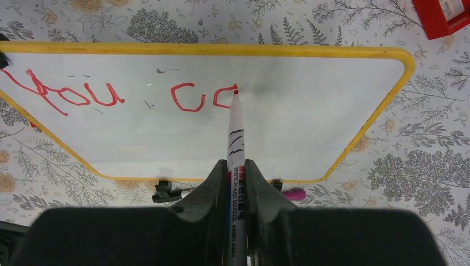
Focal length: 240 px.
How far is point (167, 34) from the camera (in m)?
0.306
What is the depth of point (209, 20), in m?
0.304
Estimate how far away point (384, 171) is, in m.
0.348
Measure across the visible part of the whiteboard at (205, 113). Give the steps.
Physical size ≈ 28.7 cm
Opposite edges: (23, 111), (370, 116)
Size in the image = √((370 − 23)² + (116 − 111)²) = 347 px
